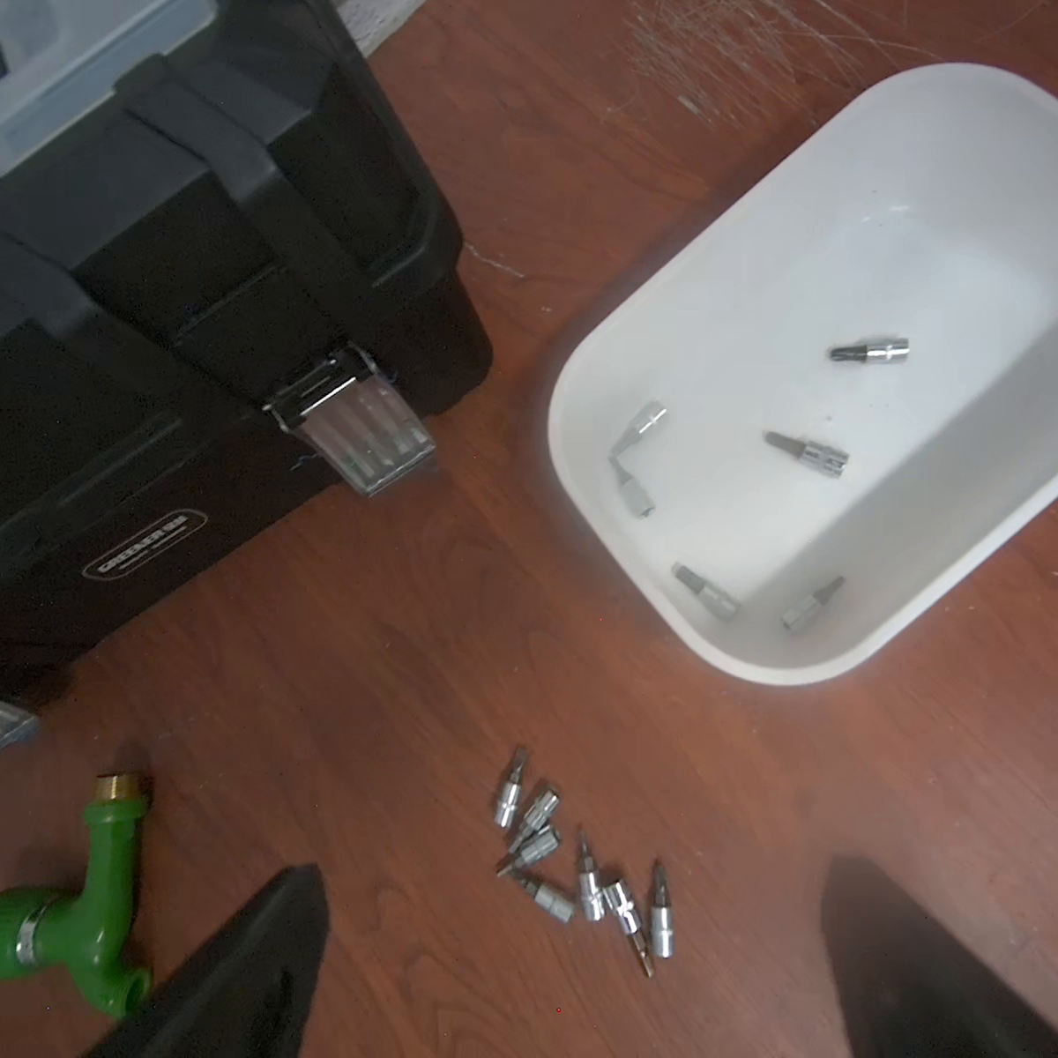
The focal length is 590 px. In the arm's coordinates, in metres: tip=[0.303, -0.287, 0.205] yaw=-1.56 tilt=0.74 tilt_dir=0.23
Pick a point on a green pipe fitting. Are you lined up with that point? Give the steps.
Green pipe fitting: pixel (31, 931)
Going straight down, the gripper lands at: (661, 767)
Gap right in the picture ≈ -0.310 m
Gap up in the picture ≈ -0.075 m
Picture right, in the arm's axes = (cos(yaw), sin(yaw)) = (cos(-1.56), sin(-1.56)) = (0.011, -1.000)
Picture up, in the arm's axes = (-sin(yaw), cos(yaw)) = (1.000, 0.011)
Move = gap right × picture right + gap up × picture up = -0.310 × (0.011, -1.000) + (-0.075) × (1.000, 0.011) = (-0.078, 0.309) m
Goal = tip + move = (0.303, -0.287) + (-0.078, 0.309) = (0.225, 0.022) m
Length of the move = √((-0.078)² + 0.309²) = 0.319 m
Lined up (within 0.02 m)? 0.319 ≥ 0.02, so no
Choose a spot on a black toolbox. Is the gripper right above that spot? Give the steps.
Black toolbox: pixel (31, 346)
Going straight down, the gripper lands at: (661, 767)
Gap right in the picture ≈ -0.182 m
Gap up in the picture ≈ 0.129 m
Picture right, in the arm's axes = (cos(yaw), sin(yaw)) = (cos(-1.56), sin(-1.56)) = (0.011, -1.000)
Picture up, in the arm's axes = (-sin(yaw), cos(yaw)) = (1.000, 0.011)
Move = gap right × picture right + gap up × picture up = -0.182 × (0.011, -1.000) + 0.129 × (1.000, 0.011) = (0.127, 0.183) m
Goal = tip + move = (0.303, -0.287) + (0.127, 0.183) = (0.430, -0.104) m
Length of the move = √(0.127² + 0.183²) = 0.223 m
Lined up (within 0.02 m)? 0.223 ≥ 0.02, so no
